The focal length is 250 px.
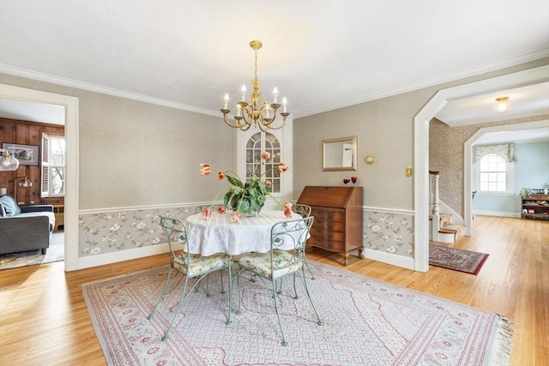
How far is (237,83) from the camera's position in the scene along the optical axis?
315cm

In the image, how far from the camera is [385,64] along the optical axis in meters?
2.63

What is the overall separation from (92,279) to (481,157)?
35.6ft

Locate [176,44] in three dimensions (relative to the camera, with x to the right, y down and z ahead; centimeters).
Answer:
(-88, -125, 222)

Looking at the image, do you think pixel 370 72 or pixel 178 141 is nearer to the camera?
pixel 370 72

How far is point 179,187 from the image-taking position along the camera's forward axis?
13.4 ft

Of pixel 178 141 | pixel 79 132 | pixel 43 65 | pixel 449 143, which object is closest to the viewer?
pixel 43 65

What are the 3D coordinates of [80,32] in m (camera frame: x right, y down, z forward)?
(-1.61, -1.25, 2.05)

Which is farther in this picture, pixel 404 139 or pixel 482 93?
pixel 404 139

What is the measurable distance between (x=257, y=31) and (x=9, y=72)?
289 centimetres

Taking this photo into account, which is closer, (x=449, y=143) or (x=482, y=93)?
(x=482, y=93)

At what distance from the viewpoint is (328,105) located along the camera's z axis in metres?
4.03

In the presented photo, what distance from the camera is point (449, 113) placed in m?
4.62

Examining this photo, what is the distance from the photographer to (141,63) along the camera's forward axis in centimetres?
259

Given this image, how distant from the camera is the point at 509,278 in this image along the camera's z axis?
294 cm

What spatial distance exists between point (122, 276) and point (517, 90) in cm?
573

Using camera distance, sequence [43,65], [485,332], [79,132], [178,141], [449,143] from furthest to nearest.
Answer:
[449,143]
[178,141]
[79,132]
[43,65]
[485,332]

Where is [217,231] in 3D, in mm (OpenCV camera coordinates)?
(-465, 399, 2020)

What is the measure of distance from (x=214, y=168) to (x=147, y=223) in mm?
1404

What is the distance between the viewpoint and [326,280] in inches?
112

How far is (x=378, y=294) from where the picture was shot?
2.52 metres

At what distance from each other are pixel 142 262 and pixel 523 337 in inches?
159

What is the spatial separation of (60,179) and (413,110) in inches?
295
